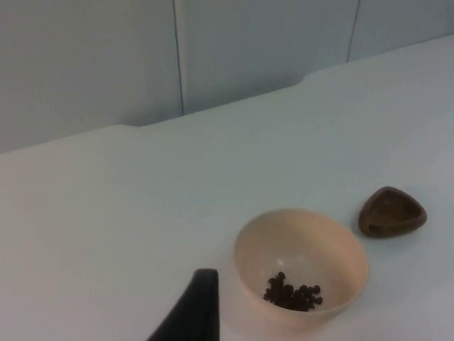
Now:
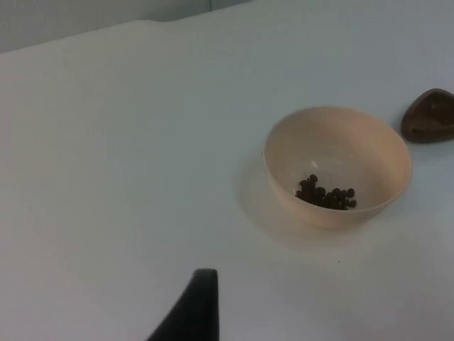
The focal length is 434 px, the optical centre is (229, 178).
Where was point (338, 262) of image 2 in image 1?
out of view
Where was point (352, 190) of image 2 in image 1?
[317, 286]
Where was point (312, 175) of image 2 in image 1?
[280, 273]
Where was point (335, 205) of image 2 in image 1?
[302, 303]
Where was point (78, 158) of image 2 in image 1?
[54, 263]
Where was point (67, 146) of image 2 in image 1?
[43, 252]
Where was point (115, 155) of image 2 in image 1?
[90, 259]
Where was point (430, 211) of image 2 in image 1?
[391, 305]
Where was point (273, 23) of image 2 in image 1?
[239, 126]
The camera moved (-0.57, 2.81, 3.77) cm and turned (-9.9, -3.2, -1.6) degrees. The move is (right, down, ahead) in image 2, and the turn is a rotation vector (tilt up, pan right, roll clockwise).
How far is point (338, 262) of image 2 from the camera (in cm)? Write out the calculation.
Match in image 1: out of view, so can't triangulate
Estimated depth ≈ 43.9 cm
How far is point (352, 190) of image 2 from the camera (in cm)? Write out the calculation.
Match in image 1: (317, 286)
Lens distortion: small
Without the rotation = (317, 286) rotated by (9.9, 3.2, 1.6) degrees = (338, 212)
Shift in y = 212 - 190 = 22 px
Pixels from centre = 212 - 178 = 34 px
Depth = (focal length * move down - pixels from centre * move ahead) / shift = (434 * 2.81 - 34 * 3.77) / 22 = (1219.54 - 128.18) / 22 = 1091.36 / 22 = 49.6 cm
